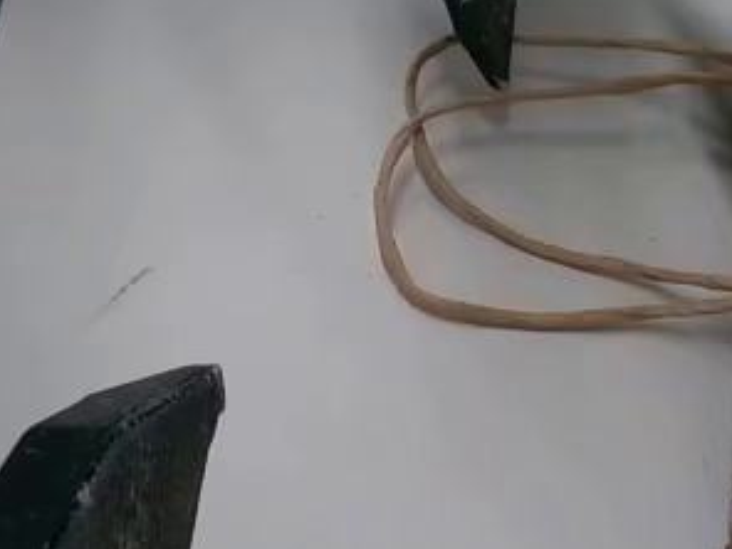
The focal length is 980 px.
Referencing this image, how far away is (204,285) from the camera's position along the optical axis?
221 mm

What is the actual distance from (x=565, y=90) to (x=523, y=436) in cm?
10.6

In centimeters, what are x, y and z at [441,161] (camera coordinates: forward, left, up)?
(24.6, -2.0, 2.8)

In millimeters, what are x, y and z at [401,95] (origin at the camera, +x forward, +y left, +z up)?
(260, -10, 47)

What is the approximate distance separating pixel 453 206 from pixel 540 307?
3.4 centimetres

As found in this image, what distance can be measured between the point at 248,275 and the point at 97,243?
0.117ft

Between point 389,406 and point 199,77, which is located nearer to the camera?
point 389,406

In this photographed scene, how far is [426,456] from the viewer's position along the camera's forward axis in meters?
0.196

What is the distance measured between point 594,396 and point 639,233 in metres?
0.049

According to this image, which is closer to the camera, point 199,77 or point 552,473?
point 552,473

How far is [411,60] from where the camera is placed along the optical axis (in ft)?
0.879

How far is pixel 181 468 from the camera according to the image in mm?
92

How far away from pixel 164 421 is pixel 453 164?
0.168 meters

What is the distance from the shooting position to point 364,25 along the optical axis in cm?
27.6

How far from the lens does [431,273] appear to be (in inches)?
8.85

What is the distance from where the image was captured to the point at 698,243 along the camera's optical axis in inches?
9.16

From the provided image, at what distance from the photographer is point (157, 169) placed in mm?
242

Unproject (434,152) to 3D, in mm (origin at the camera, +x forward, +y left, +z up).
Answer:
(248, -18, 31)

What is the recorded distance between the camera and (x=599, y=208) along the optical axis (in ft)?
0.782

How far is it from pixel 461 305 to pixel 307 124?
0.221ft

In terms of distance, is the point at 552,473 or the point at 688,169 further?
the point at 688,169
